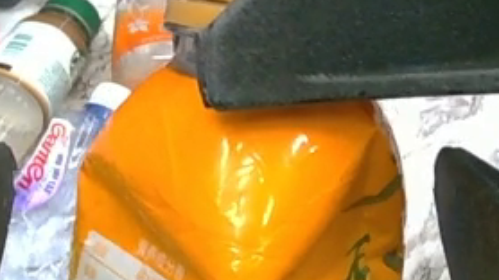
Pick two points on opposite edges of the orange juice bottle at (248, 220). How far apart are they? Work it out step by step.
Real size ≈ 5.8 cm
Endpoints: (79, 202), (402, 237)
Size in the image = √((402 − 79)² + (237 − 202)²) = 325 px
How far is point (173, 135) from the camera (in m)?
0.11
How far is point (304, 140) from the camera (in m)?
0.11
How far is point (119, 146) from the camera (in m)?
0.12
